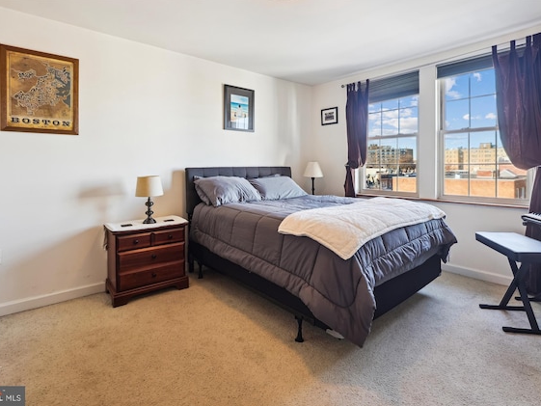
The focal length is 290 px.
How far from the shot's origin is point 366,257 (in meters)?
1.77

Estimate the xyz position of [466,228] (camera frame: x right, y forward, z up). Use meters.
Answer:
(2.16, 3.25, -0.28)

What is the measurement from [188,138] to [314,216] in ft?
6.82

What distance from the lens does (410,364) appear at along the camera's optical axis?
5.78ft

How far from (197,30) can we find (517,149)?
3.27 m

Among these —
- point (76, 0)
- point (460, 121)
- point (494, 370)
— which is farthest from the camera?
point (460, 121)

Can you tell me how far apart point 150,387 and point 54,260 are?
1.72 meters

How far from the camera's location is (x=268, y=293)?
7.35 feet

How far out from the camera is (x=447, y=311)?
2422 millimetres

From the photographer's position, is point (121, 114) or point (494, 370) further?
point (121, 114)

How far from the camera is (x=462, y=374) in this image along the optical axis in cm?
167

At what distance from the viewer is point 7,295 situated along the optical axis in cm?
240

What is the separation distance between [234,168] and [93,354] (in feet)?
8.09

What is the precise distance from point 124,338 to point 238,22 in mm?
2725

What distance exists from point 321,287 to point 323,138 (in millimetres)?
3294

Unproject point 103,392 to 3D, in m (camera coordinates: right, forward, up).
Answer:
(-0.88, 1.53, -1.00)

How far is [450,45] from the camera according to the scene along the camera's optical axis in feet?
10.4

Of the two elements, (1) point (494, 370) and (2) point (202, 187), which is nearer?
(1) point (494, 370)

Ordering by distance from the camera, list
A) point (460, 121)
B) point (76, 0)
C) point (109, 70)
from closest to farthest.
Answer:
point (76, 0) < point (109, 70) < point (460, 121)

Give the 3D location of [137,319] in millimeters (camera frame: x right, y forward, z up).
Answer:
(-1056, 2297, -923)

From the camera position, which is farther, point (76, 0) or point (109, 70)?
point (109, 70)

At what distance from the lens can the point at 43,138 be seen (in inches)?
98.3

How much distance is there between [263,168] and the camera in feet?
13.3
